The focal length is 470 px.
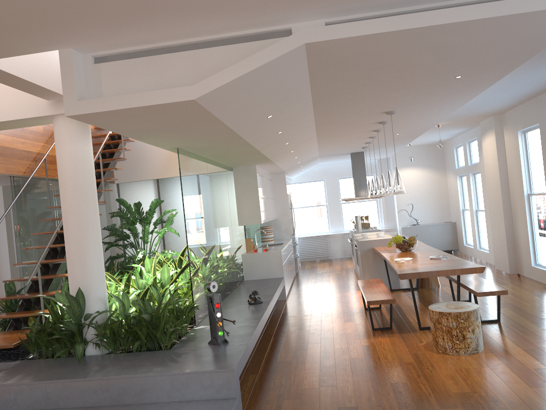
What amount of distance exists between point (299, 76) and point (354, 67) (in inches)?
16.7

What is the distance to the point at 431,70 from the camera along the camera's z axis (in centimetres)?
391

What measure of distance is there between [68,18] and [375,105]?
3376 mm

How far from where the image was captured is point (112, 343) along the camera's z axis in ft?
13.9

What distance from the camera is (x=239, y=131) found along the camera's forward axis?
446 cm

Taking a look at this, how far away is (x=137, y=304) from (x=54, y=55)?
2.31m

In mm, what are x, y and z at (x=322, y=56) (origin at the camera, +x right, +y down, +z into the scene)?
(341, -1017, 3239)

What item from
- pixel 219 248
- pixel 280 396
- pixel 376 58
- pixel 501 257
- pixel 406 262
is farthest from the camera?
pixel 501 257

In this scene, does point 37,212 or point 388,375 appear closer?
point 388,375

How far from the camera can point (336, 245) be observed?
12.8 meters

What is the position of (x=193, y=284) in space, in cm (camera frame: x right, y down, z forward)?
(-85, 85, 503)

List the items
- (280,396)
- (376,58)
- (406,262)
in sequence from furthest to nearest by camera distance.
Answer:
(406,262) → (280,396) → (376,58)

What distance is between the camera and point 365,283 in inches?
252

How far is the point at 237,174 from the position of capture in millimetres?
7895

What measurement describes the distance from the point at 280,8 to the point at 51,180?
5.29 meters

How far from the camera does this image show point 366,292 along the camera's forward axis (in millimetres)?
5753

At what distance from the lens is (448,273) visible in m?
4.92

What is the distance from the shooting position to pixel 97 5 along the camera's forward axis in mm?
2544

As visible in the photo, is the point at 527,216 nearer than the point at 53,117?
No

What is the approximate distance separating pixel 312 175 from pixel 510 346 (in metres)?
8.71

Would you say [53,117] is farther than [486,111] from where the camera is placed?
No

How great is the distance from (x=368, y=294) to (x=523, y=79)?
3065 millimetres

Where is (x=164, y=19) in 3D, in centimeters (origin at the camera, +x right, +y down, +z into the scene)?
(-64, -110, 281)
